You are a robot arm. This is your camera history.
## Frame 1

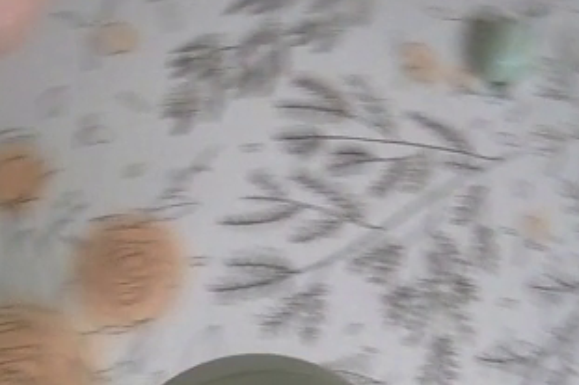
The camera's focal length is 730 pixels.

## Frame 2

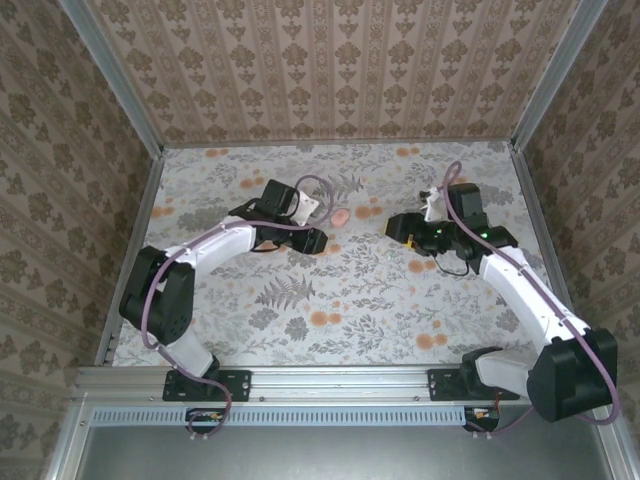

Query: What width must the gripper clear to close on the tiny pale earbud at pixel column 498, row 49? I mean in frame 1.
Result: 0.8 in
